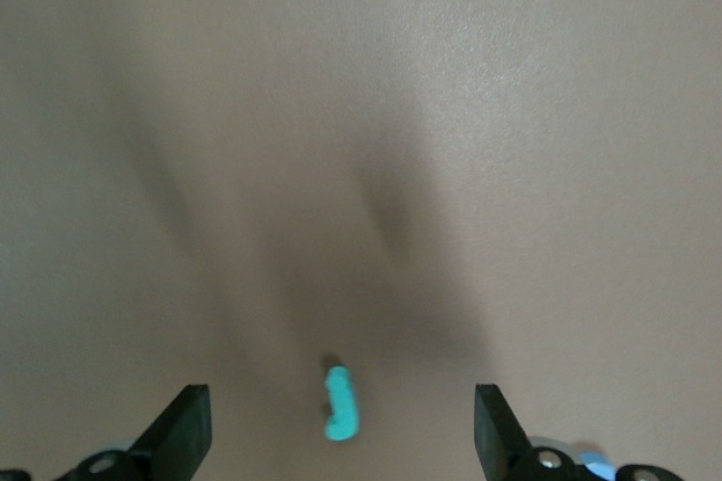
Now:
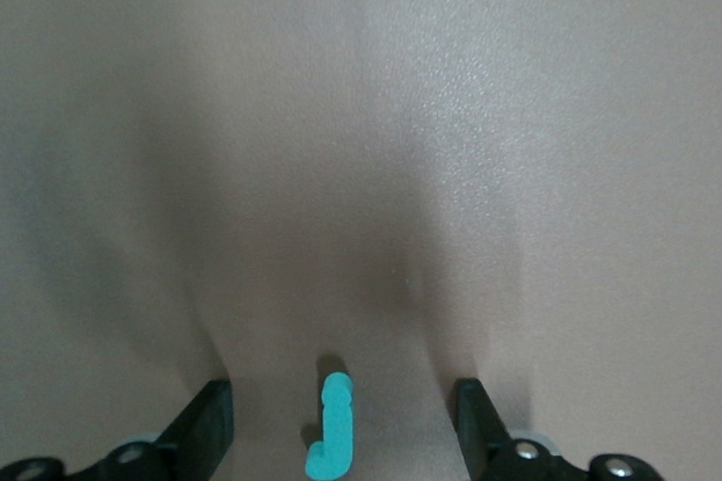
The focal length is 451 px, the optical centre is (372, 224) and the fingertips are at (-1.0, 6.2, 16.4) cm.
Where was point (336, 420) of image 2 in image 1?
[342, 400]
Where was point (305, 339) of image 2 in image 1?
[304, 339]
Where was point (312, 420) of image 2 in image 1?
[323, 401]
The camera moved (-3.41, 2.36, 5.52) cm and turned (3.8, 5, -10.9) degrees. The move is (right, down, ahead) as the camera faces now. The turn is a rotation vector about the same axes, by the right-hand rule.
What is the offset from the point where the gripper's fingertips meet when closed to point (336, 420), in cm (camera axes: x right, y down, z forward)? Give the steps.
Same point in image 1: (342, 400)
Lens distortion: small
With the camera's turn undone = (342, 400) rotated by (-3.8, -5, 10.9) degrees = (264, 425)
Disparity in x = 264 - 336 = -72 px
Pixels from centre = 264 - 372 = -108 px
Depth = (focal length · move right - pixels from centre · move ahead) / disparity = (451 · (-3.41) - (-108) · 5.52) / (-72) = (-1537.91 - (-596.16)) / (-72) = -941.75 / (-72) = 13.1 cm
Right of the camera = (x - centre x) · depth / focal length = (336 - 372) · 13.1 / 451 = -1.0 cm
Down from the camera = (y - centre y) · depth / focal length = (420 - 224) · 13.1 / 451 = 5.7 cm
Offset = (right, down, depth) - fingertips = (-1.0, 5.7, 13.1) - (-1.0, 6.2, 16.4) = (0.0, -0.5, -3.3) cm
Between the fingers? maybe
